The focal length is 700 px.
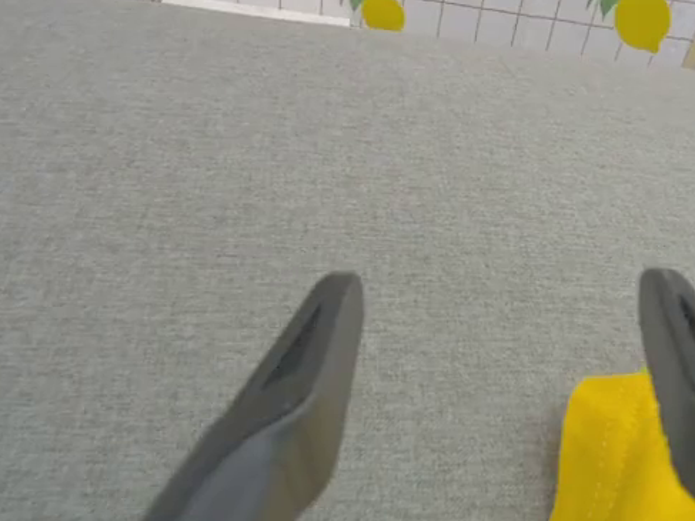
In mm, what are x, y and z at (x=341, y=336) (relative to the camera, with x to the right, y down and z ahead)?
(-1, 11, 101)

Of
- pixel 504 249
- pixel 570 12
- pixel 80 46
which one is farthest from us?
pixel 570 12

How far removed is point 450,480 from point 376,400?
30 mm

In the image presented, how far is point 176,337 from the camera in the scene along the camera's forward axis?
20.6cm

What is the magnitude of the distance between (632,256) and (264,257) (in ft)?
0.425

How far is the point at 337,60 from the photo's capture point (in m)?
0.347

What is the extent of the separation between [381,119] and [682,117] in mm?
158

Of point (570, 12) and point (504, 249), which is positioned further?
point (570, 12)

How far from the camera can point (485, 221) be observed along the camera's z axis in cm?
25.1

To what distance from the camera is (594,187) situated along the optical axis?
27.3cm

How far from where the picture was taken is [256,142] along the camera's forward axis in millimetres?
280

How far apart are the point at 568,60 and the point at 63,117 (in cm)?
26.0

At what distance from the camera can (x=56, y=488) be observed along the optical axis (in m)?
0.174

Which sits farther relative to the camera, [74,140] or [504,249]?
[74,140]

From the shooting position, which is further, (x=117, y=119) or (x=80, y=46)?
(x=80, y=46)

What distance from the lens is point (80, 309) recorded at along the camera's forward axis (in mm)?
213

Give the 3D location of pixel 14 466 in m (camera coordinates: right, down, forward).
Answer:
(-0.077, 0.048, 0.178)

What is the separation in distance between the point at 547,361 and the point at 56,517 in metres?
0.131

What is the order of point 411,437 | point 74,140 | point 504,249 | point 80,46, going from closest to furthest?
point 411,437 → point 504,249 → point 74,140 → point 80,46

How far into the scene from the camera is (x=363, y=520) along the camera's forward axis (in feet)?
0.556

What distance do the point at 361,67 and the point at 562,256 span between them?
6.11 inches

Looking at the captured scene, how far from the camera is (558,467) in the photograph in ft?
0.590

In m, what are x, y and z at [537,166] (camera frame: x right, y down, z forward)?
(0.078, -0.040, 0.281)
